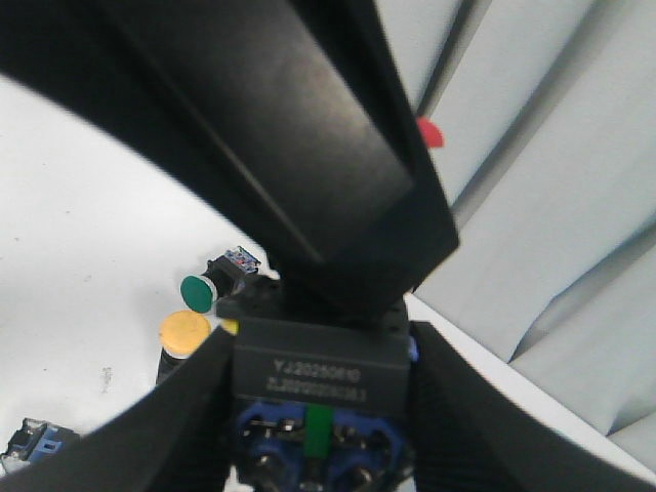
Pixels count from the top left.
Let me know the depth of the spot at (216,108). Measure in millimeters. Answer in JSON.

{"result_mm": 61}

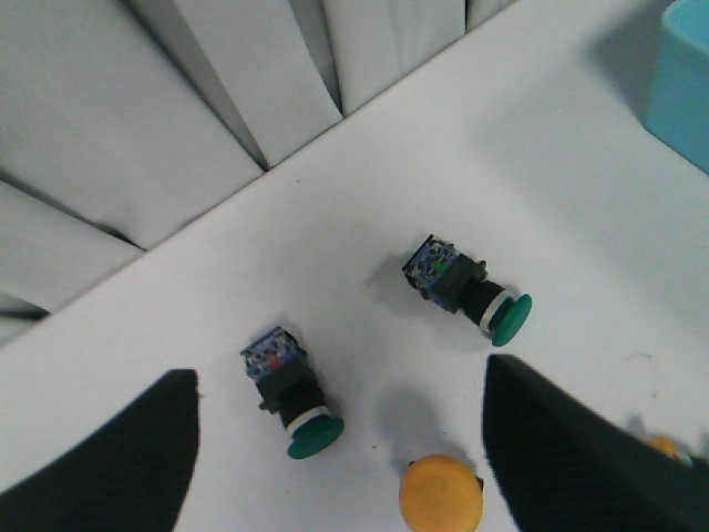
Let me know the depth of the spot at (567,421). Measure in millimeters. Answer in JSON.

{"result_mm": 87}

